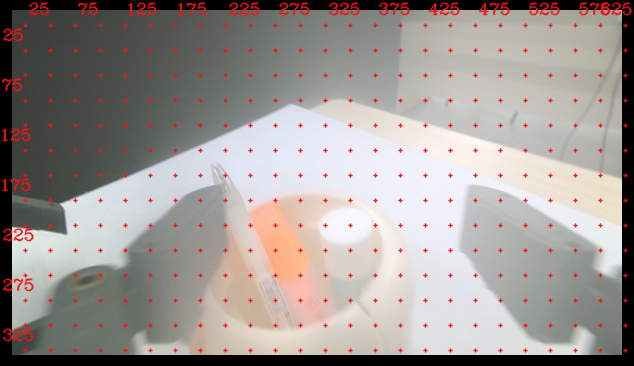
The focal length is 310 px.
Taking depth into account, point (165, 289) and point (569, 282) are 0.082 m apart.
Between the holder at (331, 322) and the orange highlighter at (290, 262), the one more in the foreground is the holder.
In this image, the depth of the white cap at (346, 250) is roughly 0.137 m.
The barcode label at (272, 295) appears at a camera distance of 0.151 m.
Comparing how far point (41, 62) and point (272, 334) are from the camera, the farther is point (41, 62).
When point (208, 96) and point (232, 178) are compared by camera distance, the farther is point (208, 96).
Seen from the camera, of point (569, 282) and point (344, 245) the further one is point (344, 245).
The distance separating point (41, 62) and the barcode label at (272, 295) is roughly 0.860 m.
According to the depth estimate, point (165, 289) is 0.063 m from the camera.
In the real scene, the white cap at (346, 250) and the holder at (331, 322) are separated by 0.035 m, point to point.
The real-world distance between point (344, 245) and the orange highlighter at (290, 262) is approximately 0.037 m.
